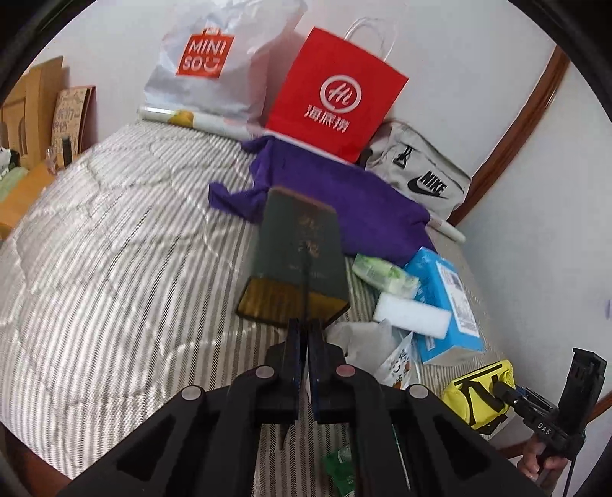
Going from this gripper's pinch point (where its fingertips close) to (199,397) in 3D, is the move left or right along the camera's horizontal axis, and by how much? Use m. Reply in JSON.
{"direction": "left", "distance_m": 0.031}

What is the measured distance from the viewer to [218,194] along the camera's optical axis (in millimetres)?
240

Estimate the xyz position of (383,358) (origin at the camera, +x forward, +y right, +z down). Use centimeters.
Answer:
(17.6, 6.7, 7.7)

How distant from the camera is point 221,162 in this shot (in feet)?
1.06

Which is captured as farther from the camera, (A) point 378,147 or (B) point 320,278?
(A) point 378,147

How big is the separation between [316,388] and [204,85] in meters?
0.45

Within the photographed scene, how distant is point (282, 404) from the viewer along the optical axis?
0.06 meters

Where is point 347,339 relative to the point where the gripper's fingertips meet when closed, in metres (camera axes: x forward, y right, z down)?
(0.036, 0.034, 0.020)

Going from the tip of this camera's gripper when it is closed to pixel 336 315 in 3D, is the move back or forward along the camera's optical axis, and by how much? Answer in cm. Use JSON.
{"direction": "forward", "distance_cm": 5.4}

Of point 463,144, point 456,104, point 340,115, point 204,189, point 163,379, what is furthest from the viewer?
point 463,144

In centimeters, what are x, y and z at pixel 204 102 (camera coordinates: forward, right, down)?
(32.2, -17.7, -29.4)

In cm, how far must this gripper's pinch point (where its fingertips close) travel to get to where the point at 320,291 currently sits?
3.9

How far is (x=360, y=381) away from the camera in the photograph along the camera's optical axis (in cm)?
6.9

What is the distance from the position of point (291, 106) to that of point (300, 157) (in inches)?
5.26

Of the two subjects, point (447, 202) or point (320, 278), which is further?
point (447, 202)

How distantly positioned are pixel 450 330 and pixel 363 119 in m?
0.44

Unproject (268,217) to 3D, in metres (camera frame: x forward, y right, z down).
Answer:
(0.192, -0.028, -0.040)

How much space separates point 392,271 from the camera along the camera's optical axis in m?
0.25

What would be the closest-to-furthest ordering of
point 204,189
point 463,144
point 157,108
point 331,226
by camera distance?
point 331,226
point 204,189
point 157,108
point 463,144

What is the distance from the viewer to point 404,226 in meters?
0.44

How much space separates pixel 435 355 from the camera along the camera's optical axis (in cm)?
22.9

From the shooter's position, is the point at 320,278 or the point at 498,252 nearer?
the point at 320,278

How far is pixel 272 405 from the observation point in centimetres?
6.3

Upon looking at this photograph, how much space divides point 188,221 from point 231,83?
0.926 ft

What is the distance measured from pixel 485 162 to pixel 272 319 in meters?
0.90

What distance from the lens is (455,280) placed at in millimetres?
297

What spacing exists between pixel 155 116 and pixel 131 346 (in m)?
0.41
